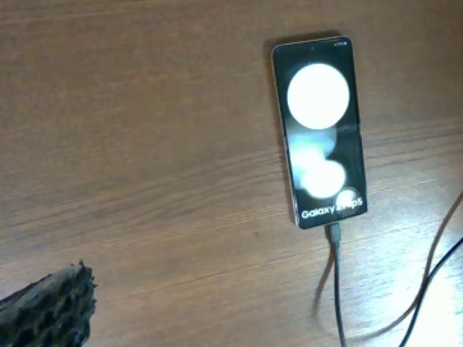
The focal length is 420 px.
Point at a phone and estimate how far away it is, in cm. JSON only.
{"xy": [312, 64], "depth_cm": 35.3}
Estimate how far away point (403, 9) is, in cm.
37.2
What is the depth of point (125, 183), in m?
0.337
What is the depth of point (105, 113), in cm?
32.4
